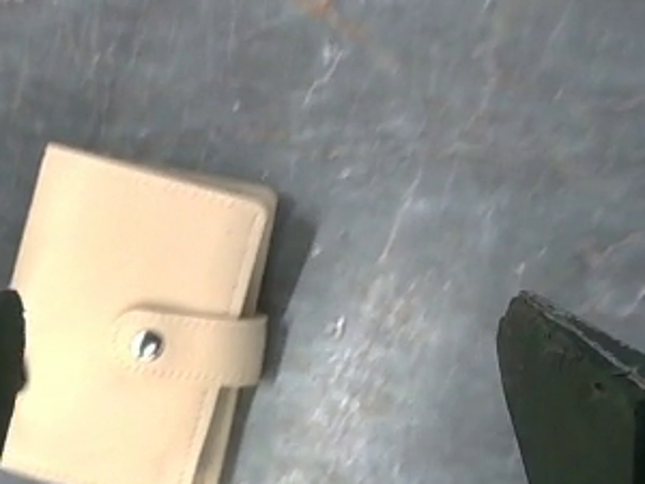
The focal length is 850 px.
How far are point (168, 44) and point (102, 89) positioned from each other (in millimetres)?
33

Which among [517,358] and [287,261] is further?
[287,261]

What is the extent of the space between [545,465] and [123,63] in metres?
0.246

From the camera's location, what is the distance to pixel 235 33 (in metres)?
0.307

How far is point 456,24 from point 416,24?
1.4 cm

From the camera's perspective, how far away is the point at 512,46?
269 millimetres

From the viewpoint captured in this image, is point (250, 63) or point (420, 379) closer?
point (420, 379)

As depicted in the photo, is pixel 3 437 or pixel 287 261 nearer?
pixel 3 437

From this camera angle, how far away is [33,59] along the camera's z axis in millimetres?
341

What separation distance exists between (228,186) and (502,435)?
0.121 m

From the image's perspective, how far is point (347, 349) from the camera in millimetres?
273

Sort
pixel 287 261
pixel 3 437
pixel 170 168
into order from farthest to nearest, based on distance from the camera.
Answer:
pixel 170 168 → pixel 287 261 → pixel 3 437

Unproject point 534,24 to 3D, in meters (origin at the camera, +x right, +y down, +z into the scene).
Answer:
(0.066, -0.069, 0.268)

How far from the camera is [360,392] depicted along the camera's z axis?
0.884 ft

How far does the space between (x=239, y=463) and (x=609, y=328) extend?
124mm

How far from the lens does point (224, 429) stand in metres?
0.276

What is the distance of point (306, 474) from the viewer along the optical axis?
272 mm

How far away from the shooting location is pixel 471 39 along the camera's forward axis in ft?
0.899

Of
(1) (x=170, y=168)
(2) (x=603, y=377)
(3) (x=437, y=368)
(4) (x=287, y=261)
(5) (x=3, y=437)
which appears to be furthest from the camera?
(1) (x=170, y=168)

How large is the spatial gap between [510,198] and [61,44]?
0.634 feet

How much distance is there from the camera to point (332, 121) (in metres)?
0.287

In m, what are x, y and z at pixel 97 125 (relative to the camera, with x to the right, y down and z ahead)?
(-0.088, -0.045, 0.323)

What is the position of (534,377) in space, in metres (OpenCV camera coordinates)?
(0.033, 0.021, 0.135)
